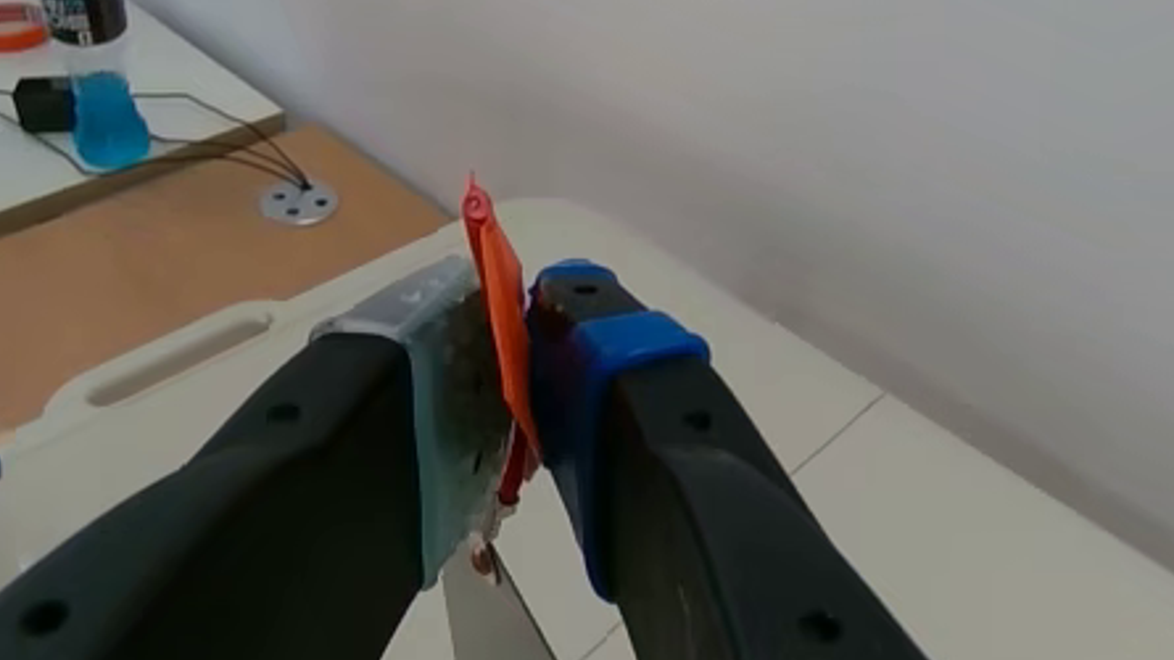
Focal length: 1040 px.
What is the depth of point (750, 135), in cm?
74.4
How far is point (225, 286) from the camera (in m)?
0.925
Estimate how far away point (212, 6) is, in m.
1.190
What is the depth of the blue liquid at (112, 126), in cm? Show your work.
Actual size ≈ 9.4 cm
Opposite edges: (112, 72), (112, 167)
Size in pixels = 167 − 72 = 95 px
Depth = focal length × actual size ÷ size in pixels = 1040 × 9.4 ÷ 95 = 102.9 cm
